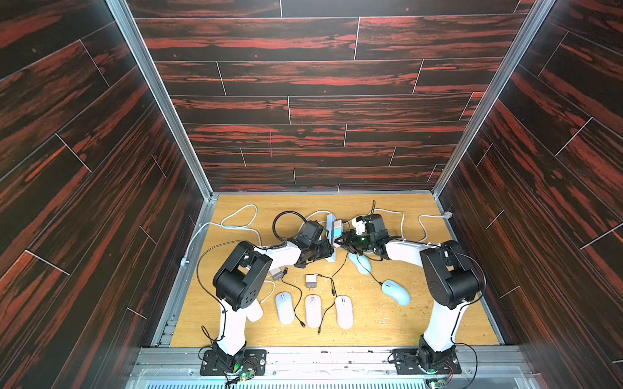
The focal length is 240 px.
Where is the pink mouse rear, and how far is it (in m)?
(344, 312), 0.836 m
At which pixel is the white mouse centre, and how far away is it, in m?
(284, 300), 0.849 m
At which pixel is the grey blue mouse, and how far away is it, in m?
(392, 290), 0.886 m
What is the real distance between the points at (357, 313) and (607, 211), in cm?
69.5
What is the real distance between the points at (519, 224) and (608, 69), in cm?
42.0
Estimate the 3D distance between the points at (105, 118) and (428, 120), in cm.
108.0
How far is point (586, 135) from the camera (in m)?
0.573
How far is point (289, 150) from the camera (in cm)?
105.1
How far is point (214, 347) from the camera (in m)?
0.650
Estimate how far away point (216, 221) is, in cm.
110.5
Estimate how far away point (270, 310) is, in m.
0.859
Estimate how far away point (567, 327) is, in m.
0.625
